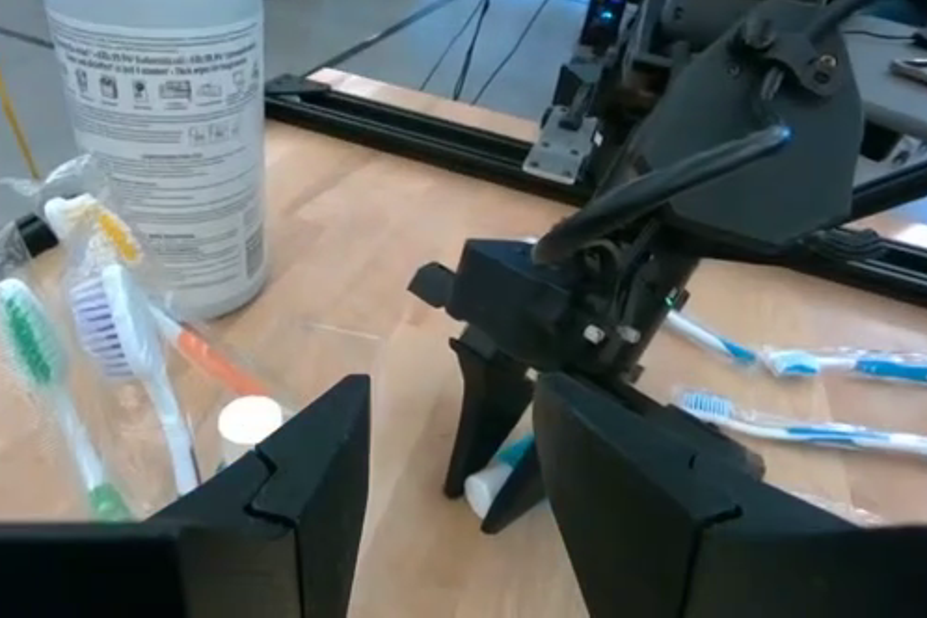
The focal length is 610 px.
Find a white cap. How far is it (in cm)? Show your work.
Position in the image: (250, 416)
Opposite edges: (221, 439), (274, 401)
Span in pixels = sqrt((274 - 221)**2 + (439 - 401)**2) = 65 px
True span ~ 2.3 cm
Distance = focal length * true span / span in pixels = 610 * 2.3 / 65 = 21.6 cm
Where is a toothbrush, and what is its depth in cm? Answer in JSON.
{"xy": [855, 438], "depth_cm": 36.1}
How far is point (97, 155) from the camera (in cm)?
31.5
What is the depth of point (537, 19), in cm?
435.3
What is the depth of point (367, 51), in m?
3.444
